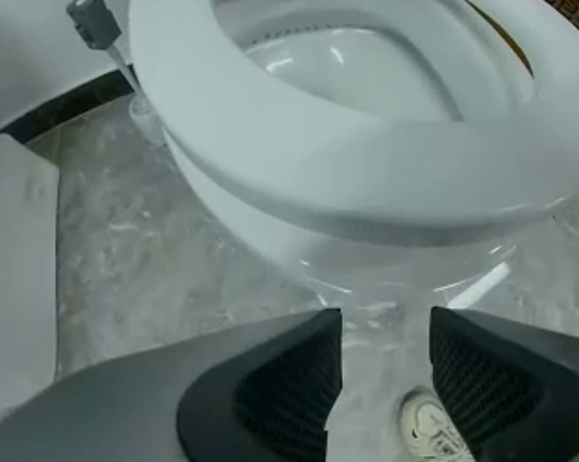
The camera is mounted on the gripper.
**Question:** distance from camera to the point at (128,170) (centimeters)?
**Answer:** about 69.7 cm

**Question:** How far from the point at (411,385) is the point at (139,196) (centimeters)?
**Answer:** about 71.3 cm

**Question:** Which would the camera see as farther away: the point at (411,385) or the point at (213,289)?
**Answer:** the point at (213,289)

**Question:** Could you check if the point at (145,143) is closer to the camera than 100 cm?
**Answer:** yes

